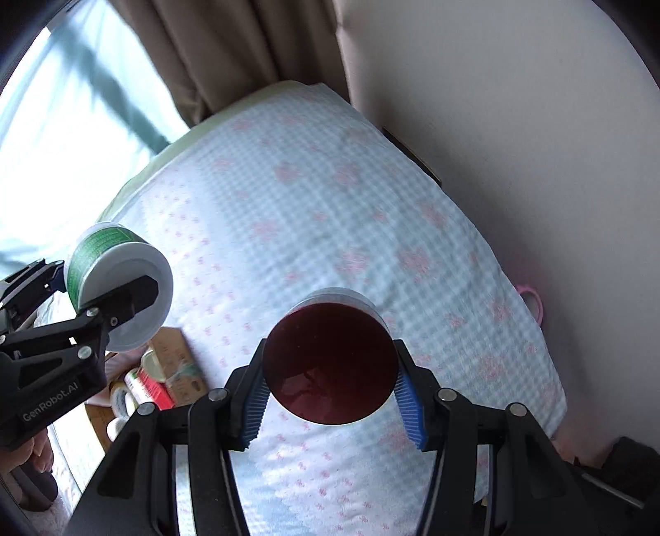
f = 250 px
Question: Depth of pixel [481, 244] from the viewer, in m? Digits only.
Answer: 0.372

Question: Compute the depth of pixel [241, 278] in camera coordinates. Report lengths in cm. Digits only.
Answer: 40.8

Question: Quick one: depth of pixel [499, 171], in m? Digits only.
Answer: 0.380

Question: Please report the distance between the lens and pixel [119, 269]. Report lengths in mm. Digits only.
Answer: 93

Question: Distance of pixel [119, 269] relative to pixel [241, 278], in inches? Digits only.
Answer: 12.5

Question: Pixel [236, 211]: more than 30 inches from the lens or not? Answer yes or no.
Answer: no

